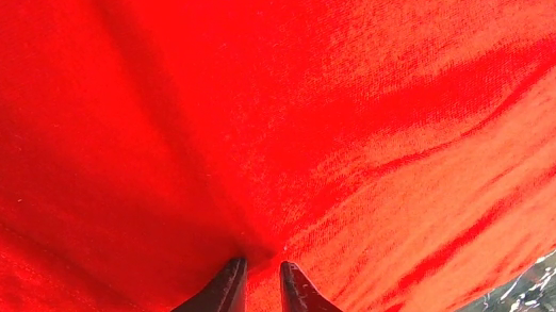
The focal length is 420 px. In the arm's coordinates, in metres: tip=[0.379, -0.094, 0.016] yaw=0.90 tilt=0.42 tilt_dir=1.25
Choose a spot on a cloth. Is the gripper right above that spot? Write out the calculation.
Cloth: at (383, 124)
Spot straight below the gripper: (258, 265)
Offset right in the image ≈ 0.041 m
Offset up in the image ≈ 0.050 m
Image right, in the arm's axes = (cos(yaw), sin(yaw)) = (cos(0.90), sin(0.90)) = (0.622, 0.783)
Image up, in the arm's axes = (-sin(yaw), cos(yaw)) = (-0.783, 0.622)
Move = offset right × image right + offset up × image up = 0.041 × (0.622, 0.783) + 0.050 × (-0.783, 0.622) = (-0.014, 0.063) m
New position = tip + move = (0.379, -0.094) + (-0.014, 0.063) = (0.365, -0.031) m
Distance to move = √((-0.014)² + 0.063²) = 0.065 m
Lined up (within 0.02 m)? 0.065 ≥ 0.02, so no
